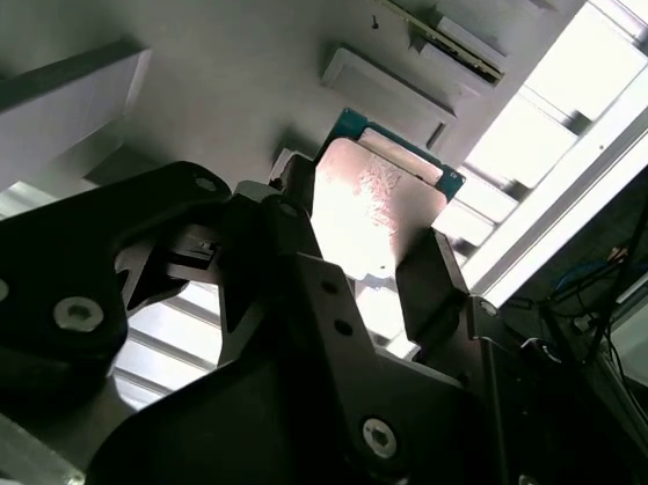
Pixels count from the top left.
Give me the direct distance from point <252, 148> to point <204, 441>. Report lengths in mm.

About 168 millimetres.

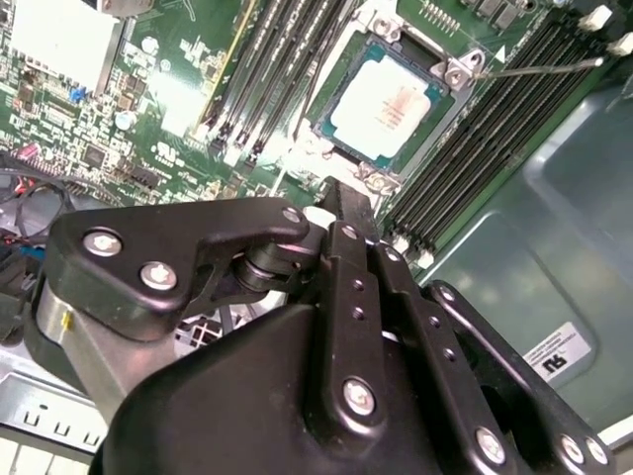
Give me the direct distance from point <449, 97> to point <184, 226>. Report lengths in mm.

About 176 millimetres.

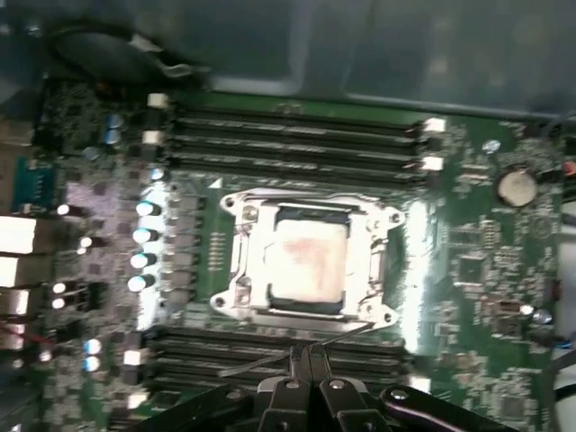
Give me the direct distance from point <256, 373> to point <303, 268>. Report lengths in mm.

About 63 millimetres.

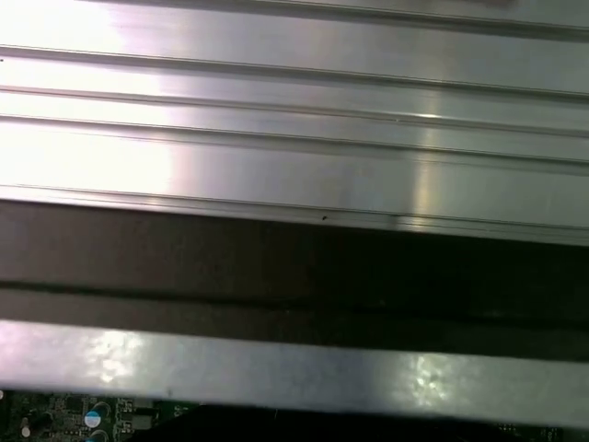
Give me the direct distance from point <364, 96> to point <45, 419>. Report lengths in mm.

About 238 millimetres.

